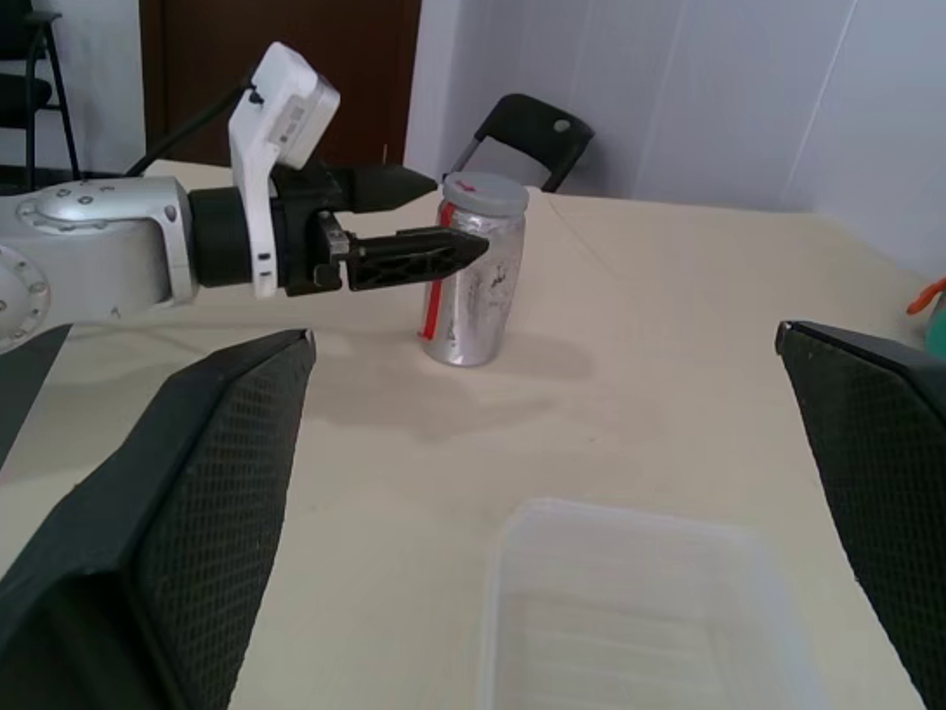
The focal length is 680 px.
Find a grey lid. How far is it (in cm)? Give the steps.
Pixel: (485, 193)
Edge pixels: (442, 185), (526, 202)
Span in the image = √((526 - 442)² + (202 - 185)²) = 86 px
True span ≈ 4.8 cm
Depth = focal length · true span / span in the image = 680 · 4.8 / 86 = 38.0 cm
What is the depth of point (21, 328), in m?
0.27
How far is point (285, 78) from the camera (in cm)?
27.4
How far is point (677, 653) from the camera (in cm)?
26.8
